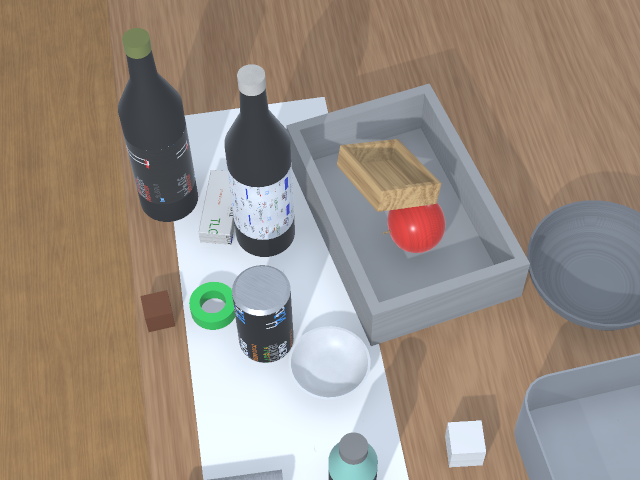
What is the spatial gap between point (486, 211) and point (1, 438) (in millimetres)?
1248

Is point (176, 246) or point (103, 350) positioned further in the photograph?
point (103, 350)

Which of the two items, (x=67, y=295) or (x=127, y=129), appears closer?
(x=127, y=129)

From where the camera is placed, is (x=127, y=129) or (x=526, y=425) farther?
(x=127, y=129)

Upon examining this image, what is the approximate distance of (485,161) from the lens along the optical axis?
5.004ft

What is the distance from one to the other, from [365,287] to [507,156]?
12.88 inches

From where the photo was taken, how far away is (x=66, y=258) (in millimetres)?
2460

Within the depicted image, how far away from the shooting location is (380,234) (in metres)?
1.458

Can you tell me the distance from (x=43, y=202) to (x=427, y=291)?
1.432m

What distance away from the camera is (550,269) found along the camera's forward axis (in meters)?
1.419

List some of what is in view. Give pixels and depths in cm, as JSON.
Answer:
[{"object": "bottle", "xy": [156, 135], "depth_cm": 132.8}, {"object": "bowl", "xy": [329, 362], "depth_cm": 135.6}]

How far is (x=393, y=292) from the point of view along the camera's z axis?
1.410 meters

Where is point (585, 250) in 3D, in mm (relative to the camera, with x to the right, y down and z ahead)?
(335, 13, 1439)

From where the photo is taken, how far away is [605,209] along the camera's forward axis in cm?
142.8

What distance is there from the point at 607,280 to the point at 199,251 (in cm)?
51.3

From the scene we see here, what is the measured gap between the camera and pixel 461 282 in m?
1.333

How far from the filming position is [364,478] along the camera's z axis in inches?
46.44

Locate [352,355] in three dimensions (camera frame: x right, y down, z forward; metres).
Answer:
(0.039, 0.137, 1.356)
